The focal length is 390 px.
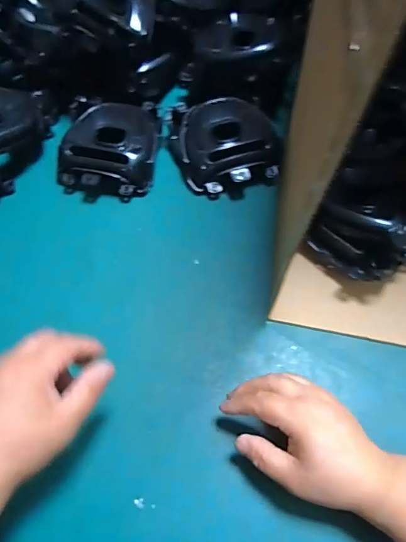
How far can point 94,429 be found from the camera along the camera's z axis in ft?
1.277

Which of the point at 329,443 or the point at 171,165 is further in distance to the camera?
the point at 171,165

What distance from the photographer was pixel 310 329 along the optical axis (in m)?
0.430

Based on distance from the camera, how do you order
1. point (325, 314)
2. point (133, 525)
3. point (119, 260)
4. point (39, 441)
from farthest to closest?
1. point (119, 260)
2. point (325, 314)
3. point (133, 525)
4. point (39, 441)

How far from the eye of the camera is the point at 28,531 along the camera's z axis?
34.2 centimetres

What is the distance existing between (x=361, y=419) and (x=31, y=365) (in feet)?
1.029

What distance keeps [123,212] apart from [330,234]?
264 mm

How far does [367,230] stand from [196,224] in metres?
0.209

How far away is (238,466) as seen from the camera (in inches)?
14.53

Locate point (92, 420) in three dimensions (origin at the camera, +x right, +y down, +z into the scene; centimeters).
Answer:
(-11.0, 14.9, 39.4)

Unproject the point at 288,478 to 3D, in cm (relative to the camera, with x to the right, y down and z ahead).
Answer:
(6.8, 16.4, 31.3)

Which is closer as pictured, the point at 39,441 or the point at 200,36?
the point at 39,441

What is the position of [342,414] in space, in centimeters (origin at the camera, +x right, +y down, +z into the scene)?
(11.8, 12.1, 33.3)

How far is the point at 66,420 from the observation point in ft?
0.993

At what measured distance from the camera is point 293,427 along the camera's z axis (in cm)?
31.6

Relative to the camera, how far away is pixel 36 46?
1.826 ft

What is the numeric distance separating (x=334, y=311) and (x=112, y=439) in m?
0.268

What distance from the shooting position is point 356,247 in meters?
0.439

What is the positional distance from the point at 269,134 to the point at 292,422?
37.8 cm

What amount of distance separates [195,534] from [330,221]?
1.109ft

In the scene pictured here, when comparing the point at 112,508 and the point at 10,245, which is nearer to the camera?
the point at 112,508

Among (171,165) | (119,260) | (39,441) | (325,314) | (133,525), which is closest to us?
(39,441)

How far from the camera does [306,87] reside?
0.389 metres
